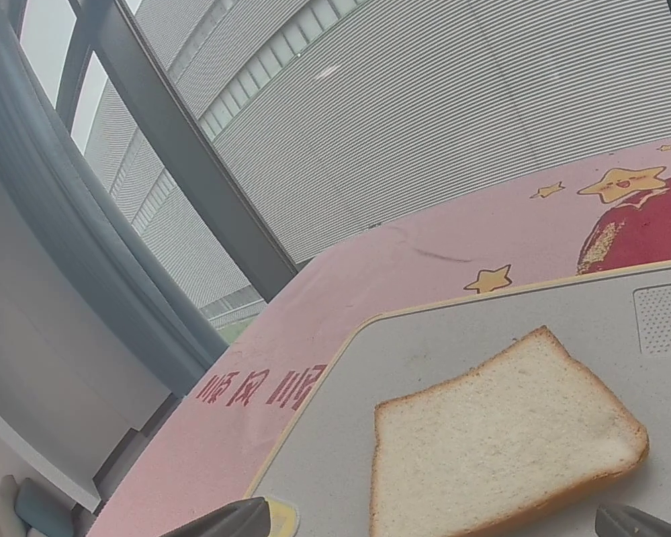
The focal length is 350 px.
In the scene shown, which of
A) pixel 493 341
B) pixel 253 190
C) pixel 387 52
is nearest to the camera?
pixel 493 341

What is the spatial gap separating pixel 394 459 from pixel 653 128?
871 mm

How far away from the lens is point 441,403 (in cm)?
14.1

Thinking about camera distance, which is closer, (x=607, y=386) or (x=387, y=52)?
(x=607, y=386)

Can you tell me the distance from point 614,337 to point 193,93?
4.844 ft

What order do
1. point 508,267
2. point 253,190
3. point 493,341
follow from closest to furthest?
point 493,341 < point 508,267 < point 253,190

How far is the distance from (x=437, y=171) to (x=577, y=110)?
1.283 feet

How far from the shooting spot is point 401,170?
0.99 meters

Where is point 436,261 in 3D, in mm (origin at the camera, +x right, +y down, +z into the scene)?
(94, -8, 322)

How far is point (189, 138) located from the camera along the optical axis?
1307 mm

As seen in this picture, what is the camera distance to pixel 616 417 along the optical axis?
0.08 m

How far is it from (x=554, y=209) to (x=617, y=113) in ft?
1.92

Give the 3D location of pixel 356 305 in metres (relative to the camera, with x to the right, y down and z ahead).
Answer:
(0.020, 0.036, 0.344)

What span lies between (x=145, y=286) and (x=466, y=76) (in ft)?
5.42

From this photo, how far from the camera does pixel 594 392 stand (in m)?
0.10

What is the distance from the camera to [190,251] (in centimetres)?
185.6

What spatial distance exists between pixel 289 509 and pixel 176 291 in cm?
179.1

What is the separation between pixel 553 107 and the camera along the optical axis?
666mm

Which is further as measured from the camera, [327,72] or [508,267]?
[327,72]

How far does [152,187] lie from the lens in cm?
170.0

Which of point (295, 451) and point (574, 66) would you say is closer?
point (295, 451)

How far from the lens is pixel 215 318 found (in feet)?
6.76

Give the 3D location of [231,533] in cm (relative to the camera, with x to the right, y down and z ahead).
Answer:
(-3.1, 6.4, 7.4)
